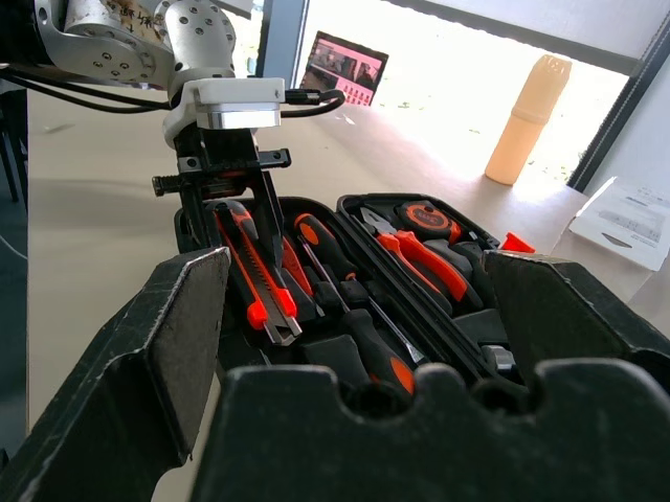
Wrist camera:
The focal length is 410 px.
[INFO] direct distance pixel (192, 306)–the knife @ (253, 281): 7.9 inches
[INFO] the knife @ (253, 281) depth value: 10.7 inches
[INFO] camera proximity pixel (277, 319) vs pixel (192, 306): pixel (192, 306)
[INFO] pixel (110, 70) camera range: 11.7 inches
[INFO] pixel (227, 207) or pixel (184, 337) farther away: pixel (227, 207)
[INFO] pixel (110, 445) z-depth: 2.2 inches
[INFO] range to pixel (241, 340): 9.8 inches
